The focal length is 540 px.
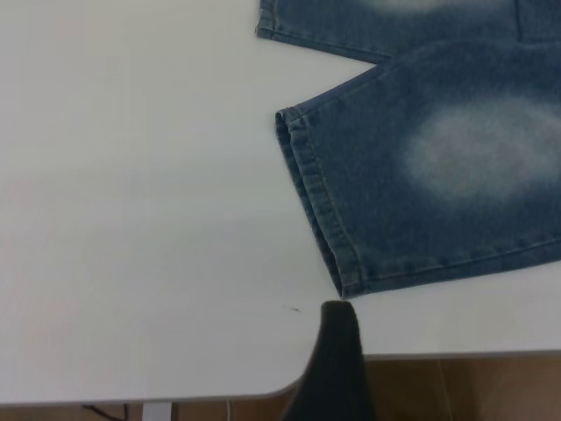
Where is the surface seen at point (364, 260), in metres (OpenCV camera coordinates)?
(0.059, 0.033, 0.413)

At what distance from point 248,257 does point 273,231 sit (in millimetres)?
28

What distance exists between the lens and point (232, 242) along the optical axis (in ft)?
1.392

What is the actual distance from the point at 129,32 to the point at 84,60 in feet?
0.150

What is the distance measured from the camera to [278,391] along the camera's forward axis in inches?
14.80

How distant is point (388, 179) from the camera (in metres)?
0.438

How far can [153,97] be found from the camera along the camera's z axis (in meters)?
0.463

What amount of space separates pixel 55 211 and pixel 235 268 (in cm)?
15.1

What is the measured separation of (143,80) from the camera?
0.467m

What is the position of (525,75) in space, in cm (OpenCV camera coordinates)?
(20.5, -12.1, 46.7)

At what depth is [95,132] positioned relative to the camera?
453mm

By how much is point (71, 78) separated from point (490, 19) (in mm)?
369

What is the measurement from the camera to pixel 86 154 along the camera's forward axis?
447 mm

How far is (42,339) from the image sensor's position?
0.396m

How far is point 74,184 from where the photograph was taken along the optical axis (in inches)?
17.28

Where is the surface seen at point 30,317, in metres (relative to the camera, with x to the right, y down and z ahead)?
(-0.191, 0.075, 0.403)

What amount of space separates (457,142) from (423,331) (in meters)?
0.162
